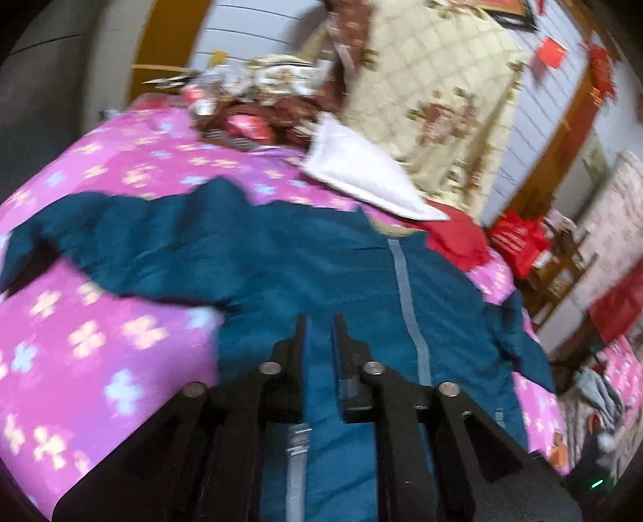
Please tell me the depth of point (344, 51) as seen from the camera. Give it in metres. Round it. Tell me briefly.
Roughly 0.58m.
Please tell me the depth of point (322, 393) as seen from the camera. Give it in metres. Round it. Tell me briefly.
Roughly 0.20m.
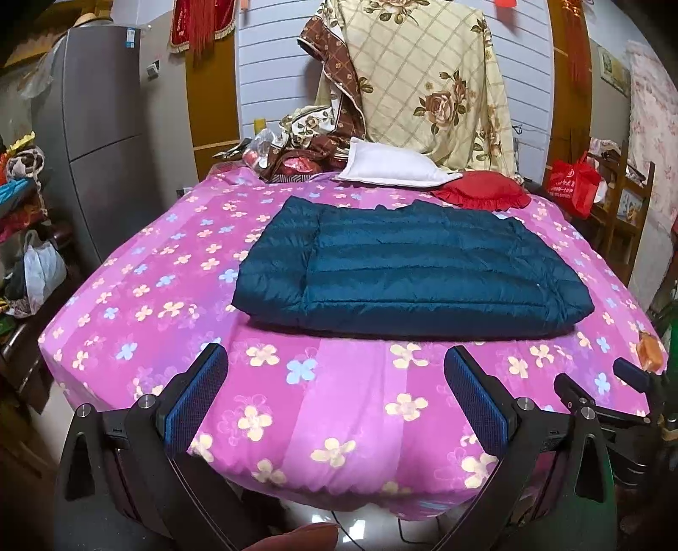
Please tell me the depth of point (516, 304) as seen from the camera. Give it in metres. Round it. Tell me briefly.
Roughly 0.29m.
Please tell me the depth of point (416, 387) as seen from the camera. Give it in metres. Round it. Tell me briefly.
Roughly 0.27m.
